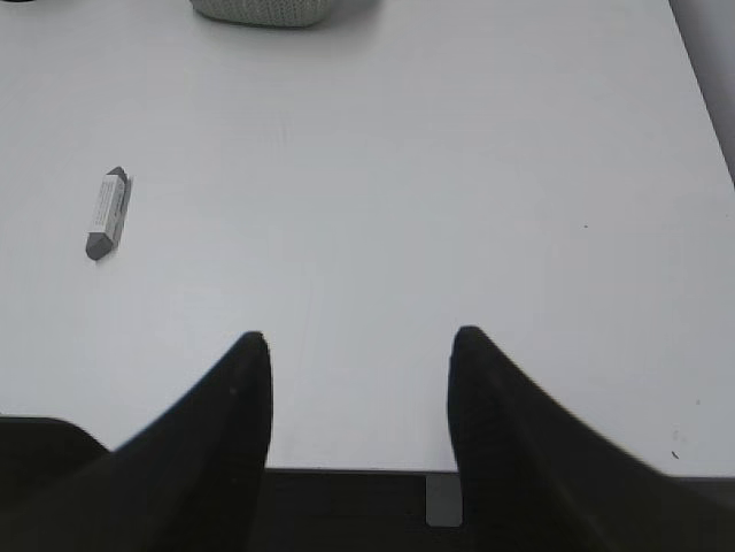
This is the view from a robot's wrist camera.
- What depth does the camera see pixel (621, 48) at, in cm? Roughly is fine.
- ~46 centimetres
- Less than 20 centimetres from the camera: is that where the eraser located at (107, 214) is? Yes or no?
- No
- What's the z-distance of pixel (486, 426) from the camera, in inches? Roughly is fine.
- ~4 inches
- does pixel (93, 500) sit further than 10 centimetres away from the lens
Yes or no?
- No
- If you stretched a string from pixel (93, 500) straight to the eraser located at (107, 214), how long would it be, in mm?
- ~330 millimetres
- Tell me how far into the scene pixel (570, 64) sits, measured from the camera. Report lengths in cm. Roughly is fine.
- ~45 centimetres
